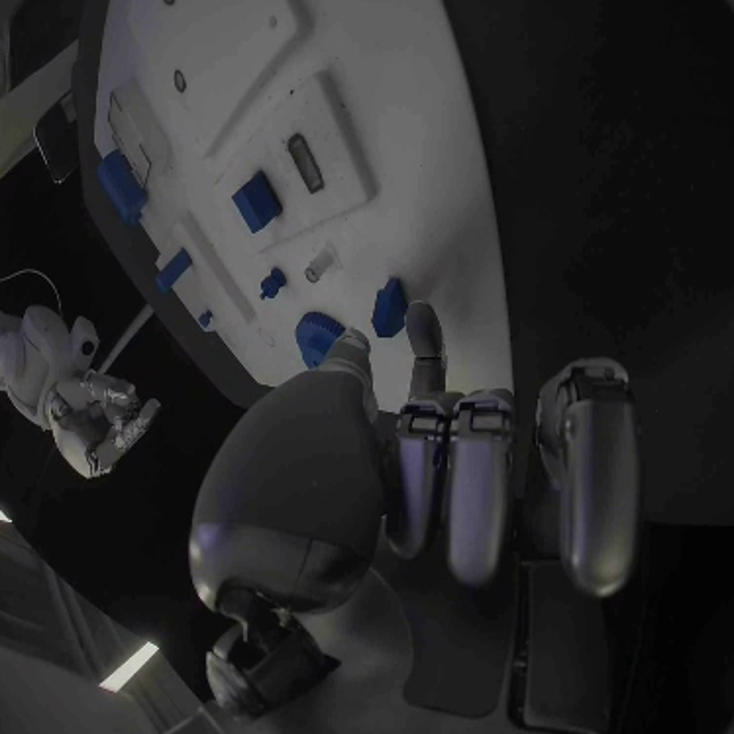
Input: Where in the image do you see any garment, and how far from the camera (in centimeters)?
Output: I can't see the garment here.
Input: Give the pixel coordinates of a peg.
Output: x=387, y=301
